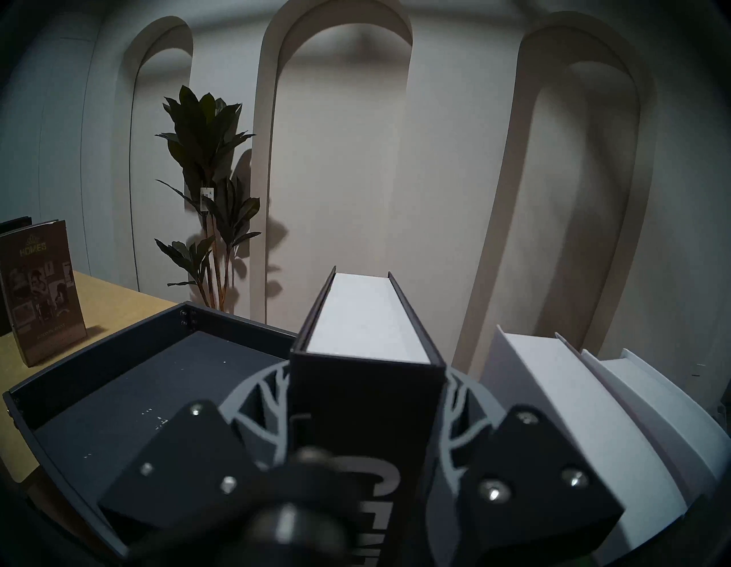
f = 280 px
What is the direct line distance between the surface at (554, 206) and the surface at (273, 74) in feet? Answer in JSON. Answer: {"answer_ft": 5.7}
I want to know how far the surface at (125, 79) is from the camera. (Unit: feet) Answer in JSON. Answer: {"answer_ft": 5.1}
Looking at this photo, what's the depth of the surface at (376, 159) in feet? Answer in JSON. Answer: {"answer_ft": 4.9}
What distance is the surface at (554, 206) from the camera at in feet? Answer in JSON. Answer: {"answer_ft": 4.5}
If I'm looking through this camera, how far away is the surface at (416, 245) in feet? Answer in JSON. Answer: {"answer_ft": 4.7}
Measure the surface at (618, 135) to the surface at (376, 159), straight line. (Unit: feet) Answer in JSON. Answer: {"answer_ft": 4.4}
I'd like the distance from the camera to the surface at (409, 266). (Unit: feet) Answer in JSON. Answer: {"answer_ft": 4.8}
